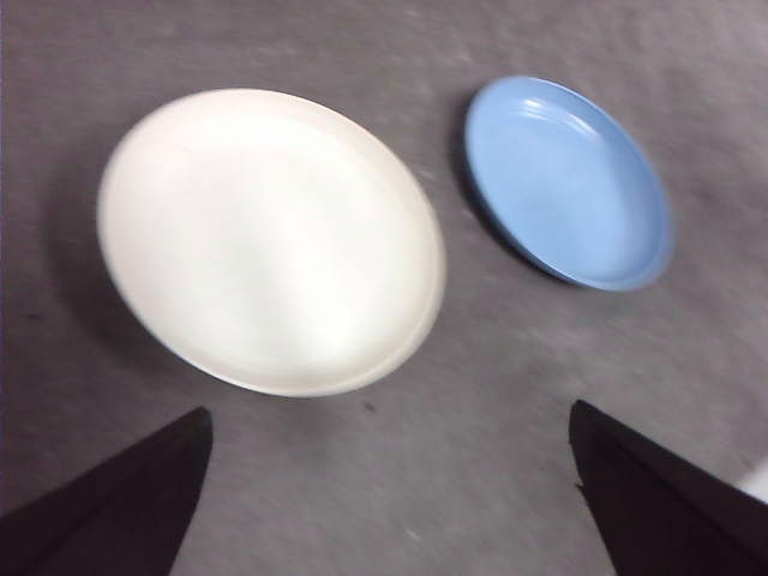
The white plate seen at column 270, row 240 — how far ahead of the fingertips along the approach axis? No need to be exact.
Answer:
23 centimetres from the fingertips.
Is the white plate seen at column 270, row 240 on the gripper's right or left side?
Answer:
For the white plate seen at column 270, row 240, it's left.
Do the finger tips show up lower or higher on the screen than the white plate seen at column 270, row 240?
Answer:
In the photo, the finger tips appear lower than the white plate seen at column 270, row 240.
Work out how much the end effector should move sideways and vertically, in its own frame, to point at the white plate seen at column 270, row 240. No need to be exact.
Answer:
Move 8 centimetres to the left and 2 centimetres down.
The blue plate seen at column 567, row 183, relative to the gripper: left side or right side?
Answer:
Right for the blue plate seen at column 567, row 183.
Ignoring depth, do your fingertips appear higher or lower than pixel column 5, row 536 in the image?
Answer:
In the image, the fingertips appear higher than pixel column 5, row 536.
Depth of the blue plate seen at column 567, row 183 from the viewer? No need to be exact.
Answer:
About 48 centimetres from the camera.
